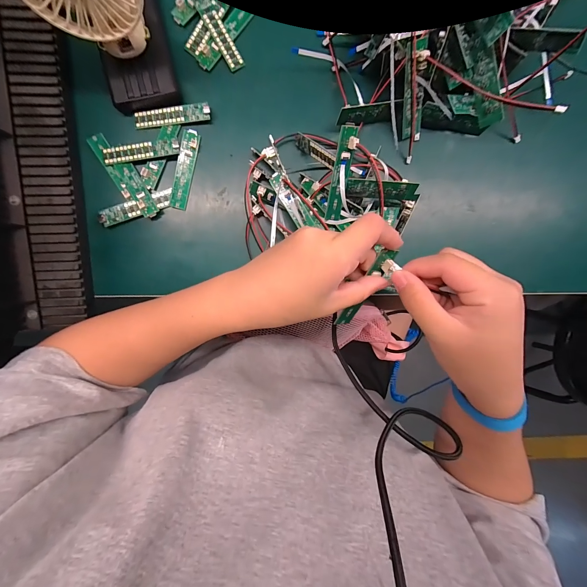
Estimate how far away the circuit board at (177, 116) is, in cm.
29.3
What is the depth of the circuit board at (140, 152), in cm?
29.4
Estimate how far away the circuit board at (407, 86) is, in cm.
28.2
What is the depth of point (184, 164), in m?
0.301
